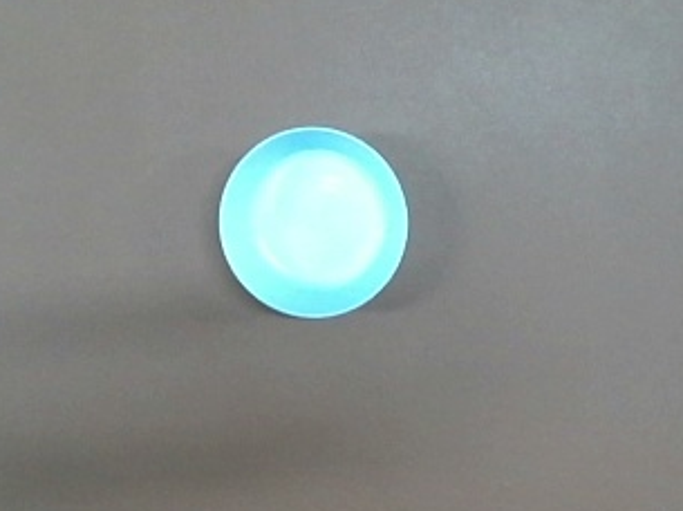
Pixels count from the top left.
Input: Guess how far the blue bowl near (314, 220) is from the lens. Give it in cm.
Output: 59.1 cm
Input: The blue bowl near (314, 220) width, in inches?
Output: 5.0 in
